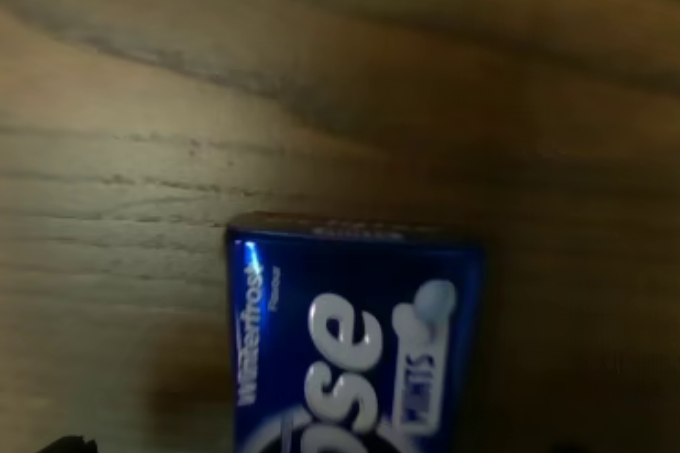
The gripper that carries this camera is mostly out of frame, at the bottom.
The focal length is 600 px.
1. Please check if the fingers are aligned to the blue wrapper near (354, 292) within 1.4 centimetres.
Nope
